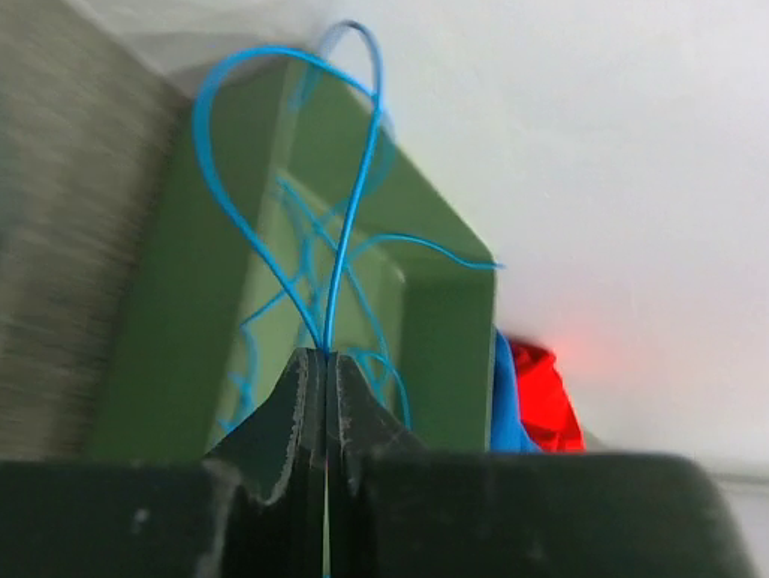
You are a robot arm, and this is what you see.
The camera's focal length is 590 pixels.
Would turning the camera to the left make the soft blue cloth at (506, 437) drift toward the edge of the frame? Yes
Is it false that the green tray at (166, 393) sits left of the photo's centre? No
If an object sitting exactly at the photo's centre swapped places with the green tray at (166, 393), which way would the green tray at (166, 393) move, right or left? Right
